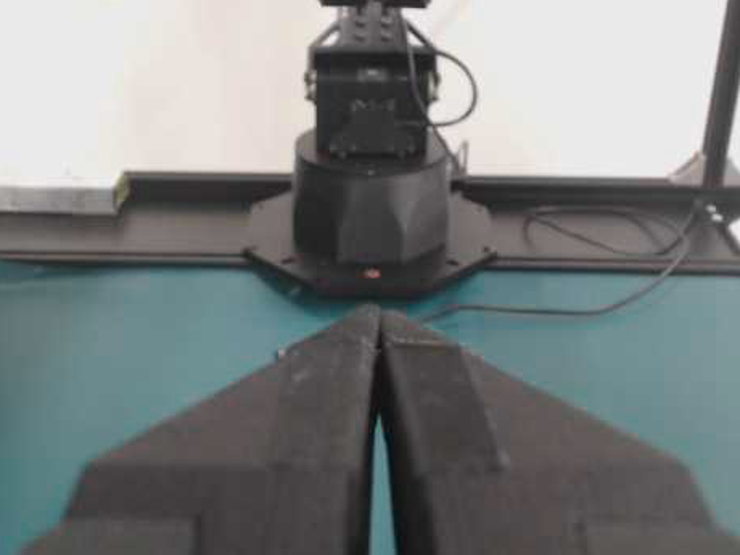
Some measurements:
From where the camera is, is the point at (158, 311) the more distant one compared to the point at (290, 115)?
No
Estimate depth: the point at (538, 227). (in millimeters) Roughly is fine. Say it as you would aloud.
Eight hundred eight millimetres
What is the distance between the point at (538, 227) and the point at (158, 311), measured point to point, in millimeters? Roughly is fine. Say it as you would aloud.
Three hundred seven millimetres
